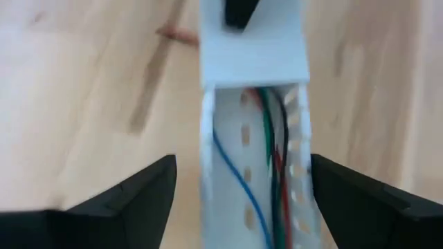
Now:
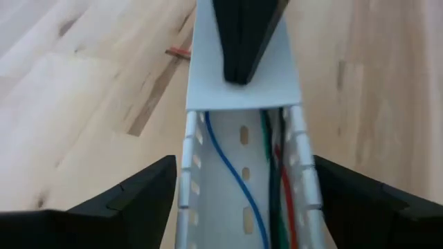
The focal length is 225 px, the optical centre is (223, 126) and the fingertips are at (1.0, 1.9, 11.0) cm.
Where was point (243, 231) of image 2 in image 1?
[246, 226]
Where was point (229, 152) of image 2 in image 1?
[231, 152]
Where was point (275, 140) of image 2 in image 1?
[278, 140]
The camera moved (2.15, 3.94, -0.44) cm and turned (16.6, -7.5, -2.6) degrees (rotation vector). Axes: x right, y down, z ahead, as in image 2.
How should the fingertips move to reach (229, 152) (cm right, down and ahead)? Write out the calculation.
Same point in image 1: (231, 152)
Lens distortion: small
Corrected for the turn = (231, 152) rotated by (-16.6, 7.5, 2.6) degrees = (260, 224)
Disparity in y = 224 - 152 = 72 px
Pixels from centre = 224 - 126 = 98 px
Depth = (focal length * move down - pixels from centre * move ahead) / disparity = (225 * 3.94 - 98 * (-0.44)) / 72 = (886.5 - (-43.12)) / 72 = 929.62 / 72 = 12.9 cm
Right of the camera = (x - centre x) * depth / focal length = (229 - 223) * 12.9 / 225 = 0.3 cm
Down from the camera = (y - centre y) * depth / focal length = (152 - 126) * 12.9 / 225 = 1.5 cm
Offset = (right, down, depth) - fingertips = (0.3, 1.5, 12.9) - (1.0, 1.9, 11.0) = (-0.7, -0.4, 1.9) cm
Between the fingers? no
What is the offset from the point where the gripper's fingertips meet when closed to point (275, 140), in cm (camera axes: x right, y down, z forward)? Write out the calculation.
Same point in image 1: (278, 140)
Lens distortion: small
Corrected for the turn = (278, 140) rotated by (-16.6, 7.5, 2.6) degrees = (313, 214)
Disparity in y = 214 - 140 = 74 px
Pixels from centre = 214 - 126 = 88 px
Depth = (focal length * move down - pixels from centre * move ahead) / disparity = (225 * 3.94 - 88 * (-0.44)) / 74 = (886.5 - (-38.72)) / 74 = 925.22 / 74 = 12.5 cm
Right of the camera = (x - centre x) * depth / focal length = (275 - 223) * 12.5 / 225 = 2.9 cm
Down from the camera = (y - centre y) * depth / focal length = (140 - 126) * 12.5 / 225 = 0.8 cm
Offset = (right, down, depth) - fingertips = (2.9, 0.8, 12.5) - (1.0, 1.9, 11.0) = (1.9, -1.1, 1.5) cm
Between the fingers? no
